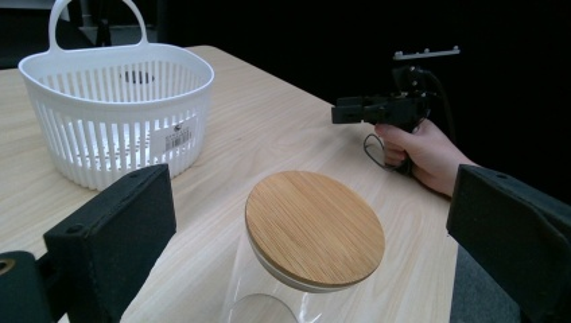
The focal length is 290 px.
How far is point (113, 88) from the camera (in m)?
0.311
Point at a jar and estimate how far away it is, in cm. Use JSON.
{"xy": [310, 252], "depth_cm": 12.3}
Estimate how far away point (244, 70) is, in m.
0.613
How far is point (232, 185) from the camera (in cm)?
32.7
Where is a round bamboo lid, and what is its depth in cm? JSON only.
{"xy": [315, 233], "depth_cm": 13.2}
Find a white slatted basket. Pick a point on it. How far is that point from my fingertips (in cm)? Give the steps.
Where the fingertips would meet: at (310, 181), depth ≈ 11.4 cm
White slatted basket: at (108, 82), depth ≈ 30.3 cm
Ahead = object depth - fingertip depth = 30.3 - 11.4 = 18.9 cm
Right of the fingertips ≈ -19.4 cm
Down from the fingertips ≈ -9.0 cm
Total distance = sqrt(ahead^2 + right^2 + down^2) = sqrt(18.9^2 + (-19.4)^2 + (-9.0)^2) = 28.5 cm
